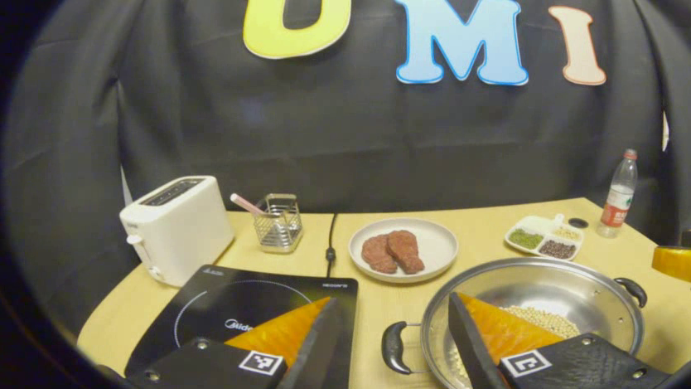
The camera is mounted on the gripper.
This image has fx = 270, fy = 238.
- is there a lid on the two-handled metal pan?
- No, it's open
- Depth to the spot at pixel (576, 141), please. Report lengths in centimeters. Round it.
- 59 centimeters
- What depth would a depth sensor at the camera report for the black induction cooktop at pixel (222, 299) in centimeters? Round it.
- 35 centimeters
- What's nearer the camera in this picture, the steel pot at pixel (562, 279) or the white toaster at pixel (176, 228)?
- the steel pot
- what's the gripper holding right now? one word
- Nothing
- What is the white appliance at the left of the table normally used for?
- Toasting bread
